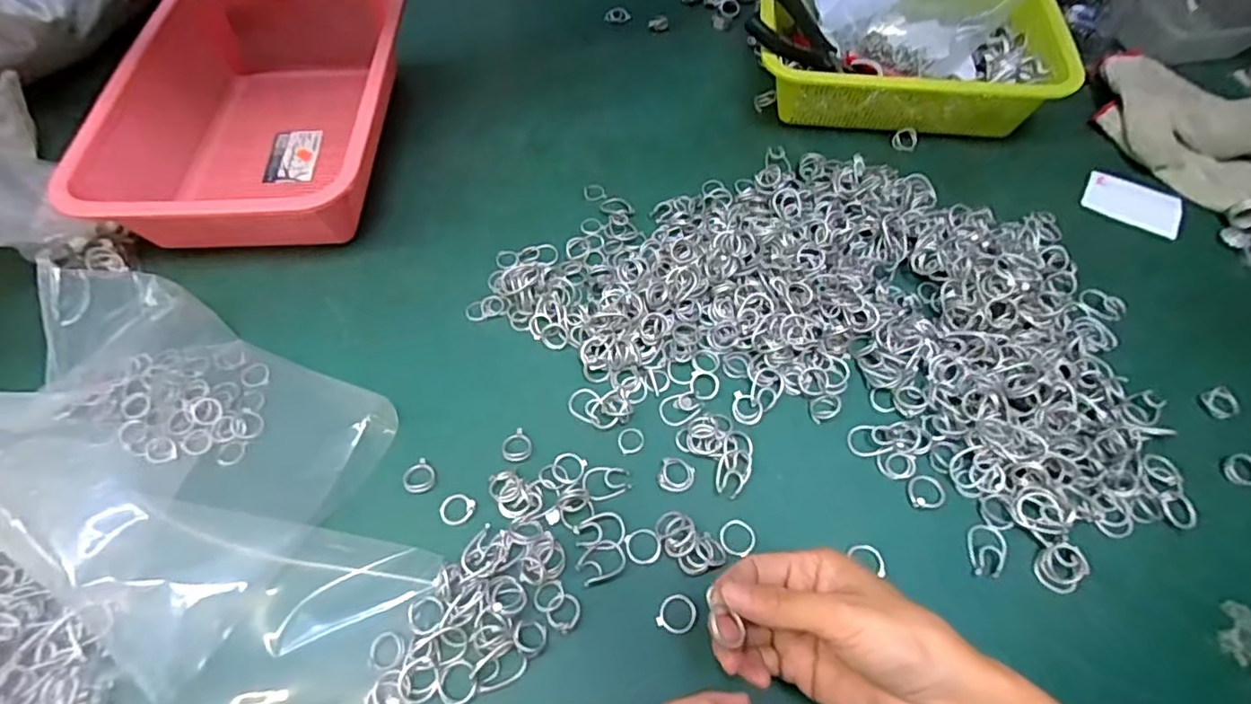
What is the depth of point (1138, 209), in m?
0.540
